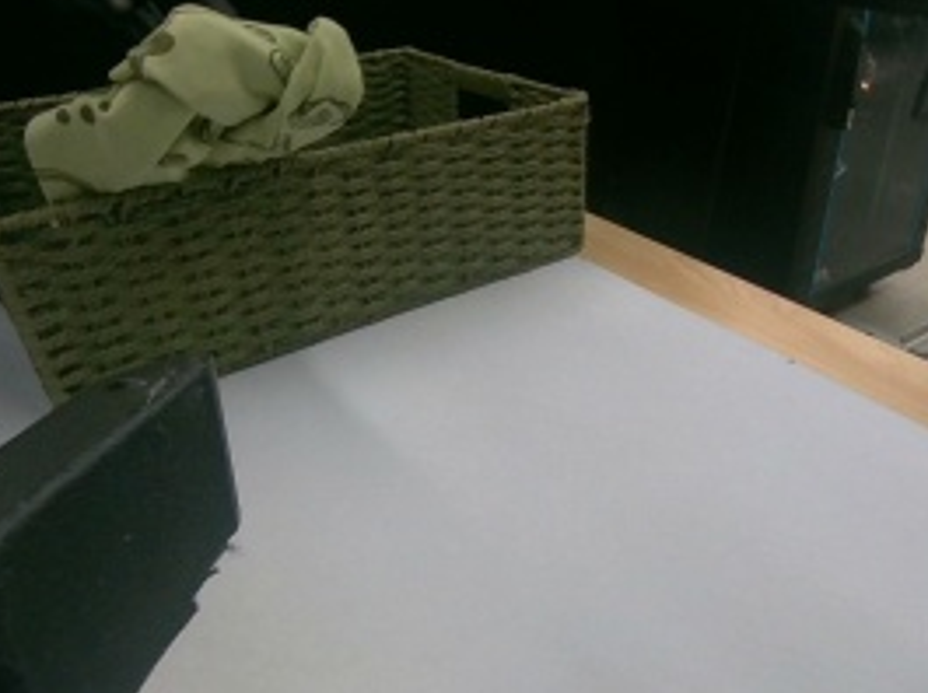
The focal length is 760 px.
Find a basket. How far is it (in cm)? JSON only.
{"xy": [341, 218], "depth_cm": 45.9}
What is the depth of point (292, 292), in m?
0.460
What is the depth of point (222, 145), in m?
0.361
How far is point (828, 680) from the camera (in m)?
0.284
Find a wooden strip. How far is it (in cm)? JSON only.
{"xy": [793, 334], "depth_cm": 54.3}
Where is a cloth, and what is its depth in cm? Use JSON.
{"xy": [208, 89], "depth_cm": 33.5}
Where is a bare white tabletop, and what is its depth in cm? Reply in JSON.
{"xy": [565, 568], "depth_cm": 33.3}
